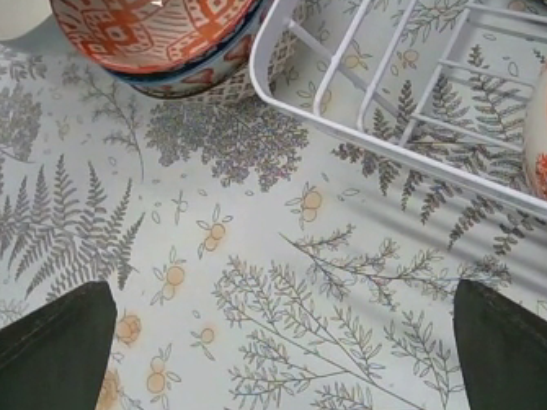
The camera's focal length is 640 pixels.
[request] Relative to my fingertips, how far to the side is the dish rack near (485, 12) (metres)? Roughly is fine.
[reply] Around 0.10 m right.
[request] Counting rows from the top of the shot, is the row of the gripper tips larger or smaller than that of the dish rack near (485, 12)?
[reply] The row number is larger for the gripper tips.
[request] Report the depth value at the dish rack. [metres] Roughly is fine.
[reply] Around 0.32 m.
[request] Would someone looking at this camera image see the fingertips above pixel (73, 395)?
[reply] Yes.
